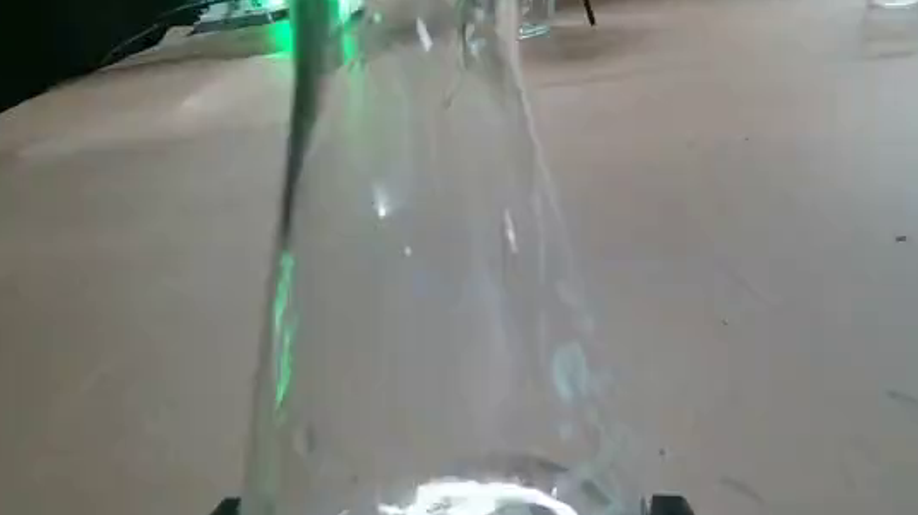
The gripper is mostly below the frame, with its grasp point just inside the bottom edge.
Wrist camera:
Q: Please say distance from gripper finger tip until the conical flask. Answer in cm.
A: 0.4 centimetres.
